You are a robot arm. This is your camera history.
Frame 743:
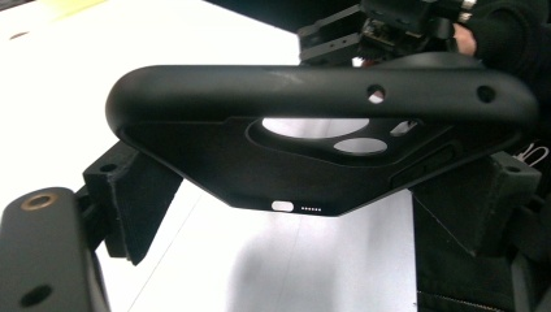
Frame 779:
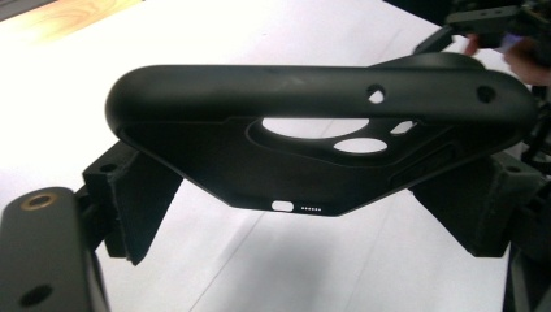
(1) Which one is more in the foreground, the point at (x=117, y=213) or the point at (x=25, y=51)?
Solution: The point at (x=117, y=213)
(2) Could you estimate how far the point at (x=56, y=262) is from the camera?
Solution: 0.050 meters
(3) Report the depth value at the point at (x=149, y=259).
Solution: 0.206 meters
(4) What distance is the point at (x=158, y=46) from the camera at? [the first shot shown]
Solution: 0.392 meters
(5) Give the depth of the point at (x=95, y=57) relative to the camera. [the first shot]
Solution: 0.347 meters
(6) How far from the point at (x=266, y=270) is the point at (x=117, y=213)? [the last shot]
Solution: 0.163 meters
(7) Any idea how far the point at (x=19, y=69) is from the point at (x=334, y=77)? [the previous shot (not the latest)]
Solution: 0.393 meters
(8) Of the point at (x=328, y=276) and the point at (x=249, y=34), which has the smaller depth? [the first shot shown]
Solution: The point at (x=328, y=276)
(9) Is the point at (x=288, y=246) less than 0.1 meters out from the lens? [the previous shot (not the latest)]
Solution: No
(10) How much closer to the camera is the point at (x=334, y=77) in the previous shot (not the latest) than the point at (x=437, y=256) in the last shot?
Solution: 0.192 meters
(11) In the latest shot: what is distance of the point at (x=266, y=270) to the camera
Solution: 0.215 meters
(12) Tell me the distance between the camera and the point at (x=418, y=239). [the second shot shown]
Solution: 0.249 meters
